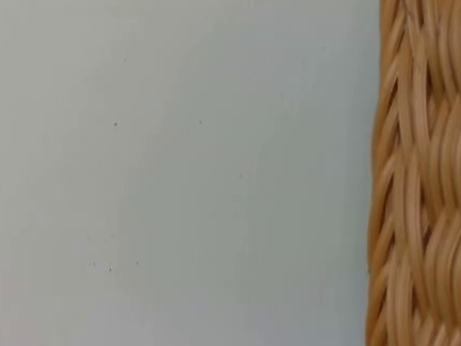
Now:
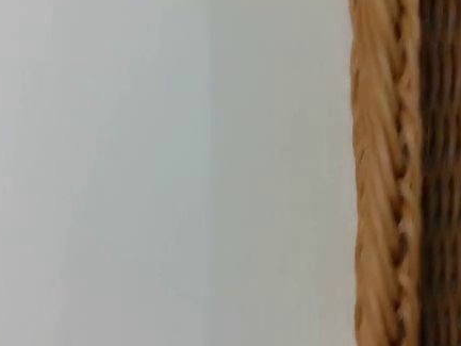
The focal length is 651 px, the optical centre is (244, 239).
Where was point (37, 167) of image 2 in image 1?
out of view
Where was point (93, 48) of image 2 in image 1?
out of view
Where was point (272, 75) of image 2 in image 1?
out of view
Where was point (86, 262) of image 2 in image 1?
out of view
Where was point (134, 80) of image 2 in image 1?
out of view
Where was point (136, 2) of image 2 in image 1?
out of view
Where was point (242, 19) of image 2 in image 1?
out of view
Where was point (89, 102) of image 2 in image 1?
out of view
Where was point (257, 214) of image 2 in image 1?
out of view
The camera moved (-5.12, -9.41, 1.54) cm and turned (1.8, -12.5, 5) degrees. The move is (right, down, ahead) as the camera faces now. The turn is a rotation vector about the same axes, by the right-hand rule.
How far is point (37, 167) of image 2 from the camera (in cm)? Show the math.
Same point in image 1: out of view, so can't triangulate
Depth by eye: about 24.4 cm
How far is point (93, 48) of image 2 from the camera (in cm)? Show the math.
Same point in image 1: out of view, so can't triangulate
Depth by eye: about 25.2 cm
